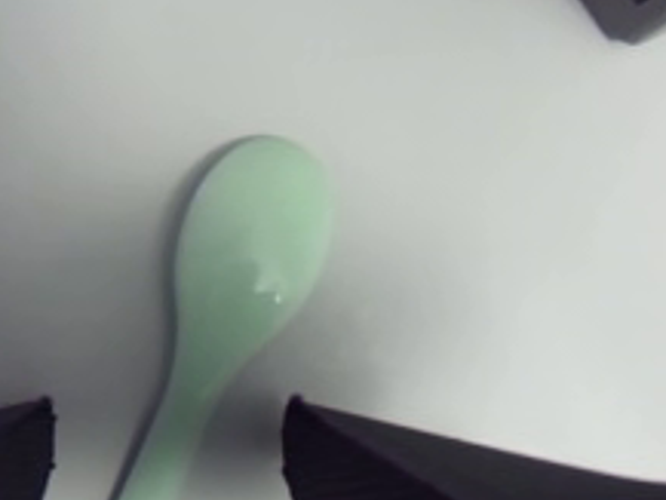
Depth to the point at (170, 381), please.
0.116 m

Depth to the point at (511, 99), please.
0.135 m

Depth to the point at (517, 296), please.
0.132 m

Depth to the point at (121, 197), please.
0.119 m

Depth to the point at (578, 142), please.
0.138 m

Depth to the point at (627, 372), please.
0.135 m

